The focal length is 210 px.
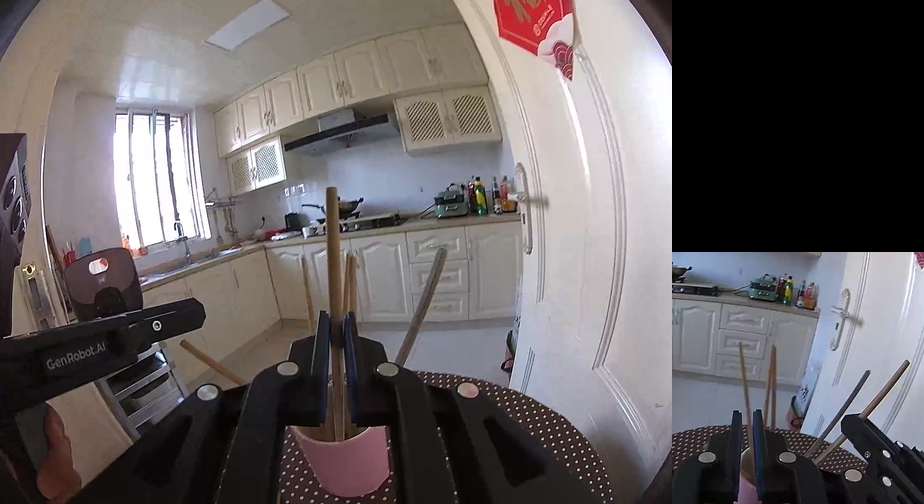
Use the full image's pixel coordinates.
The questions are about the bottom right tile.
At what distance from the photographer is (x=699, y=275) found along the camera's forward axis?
1781mm

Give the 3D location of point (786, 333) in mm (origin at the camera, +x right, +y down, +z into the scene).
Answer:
(-89, -372, 1762)

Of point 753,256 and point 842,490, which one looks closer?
point 842,490

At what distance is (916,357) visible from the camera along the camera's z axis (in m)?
0.483

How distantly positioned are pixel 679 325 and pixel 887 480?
180.5 centimetres

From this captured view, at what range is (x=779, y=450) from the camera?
0.087 meters

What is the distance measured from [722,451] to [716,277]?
7.151 ft

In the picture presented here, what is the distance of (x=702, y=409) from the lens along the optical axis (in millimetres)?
1433

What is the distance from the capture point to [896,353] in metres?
0.548

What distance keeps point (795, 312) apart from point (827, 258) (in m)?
0.588

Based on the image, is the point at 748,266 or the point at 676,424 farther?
the point at 748,266

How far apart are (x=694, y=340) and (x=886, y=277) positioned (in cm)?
154.8

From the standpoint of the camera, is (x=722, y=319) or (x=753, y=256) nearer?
(x=722, y=319)

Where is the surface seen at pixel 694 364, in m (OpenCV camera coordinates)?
(-0.902, -0.111, 1.716)

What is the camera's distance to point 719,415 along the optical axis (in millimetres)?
1432

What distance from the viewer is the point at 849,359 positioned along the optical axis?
767 mm

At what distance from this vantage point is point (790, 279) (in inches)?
68.69
